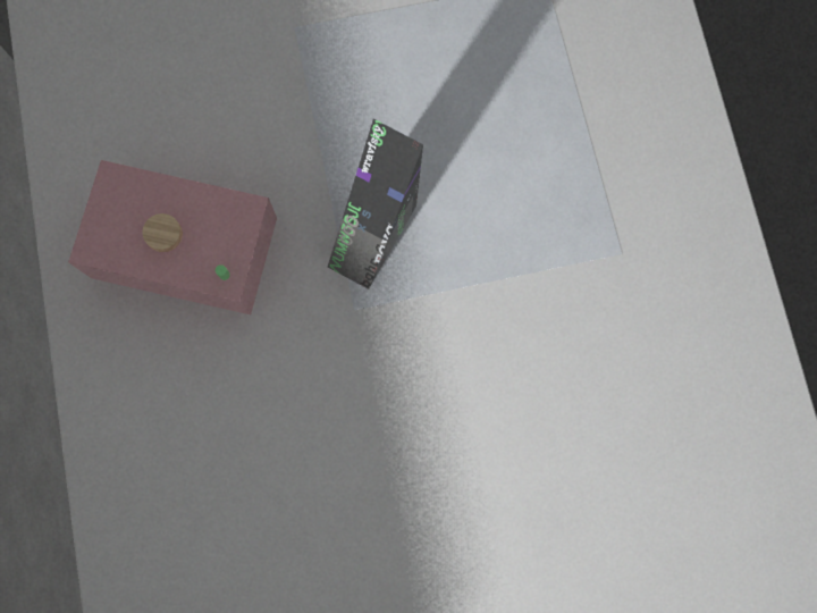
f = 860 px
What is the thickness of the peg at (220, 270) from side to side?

9 mm

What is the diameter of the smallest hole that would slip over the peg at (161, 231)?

31 mm

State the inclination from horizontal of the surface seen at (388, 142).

58°

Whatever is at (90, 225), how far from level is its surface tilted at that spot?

0°

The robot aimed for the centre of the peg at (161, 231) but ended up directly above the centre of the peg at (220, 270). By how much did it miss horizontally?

63 mm

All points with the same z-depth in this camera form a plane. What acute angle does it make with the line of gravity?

78°

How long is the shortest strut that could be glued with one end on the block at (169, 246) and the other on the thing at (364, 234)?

56 mm

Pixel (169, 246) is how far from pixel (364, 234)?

163 mm

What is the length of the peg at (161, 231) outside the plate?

9 mm

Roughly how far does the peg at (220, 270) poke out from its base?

17 mm

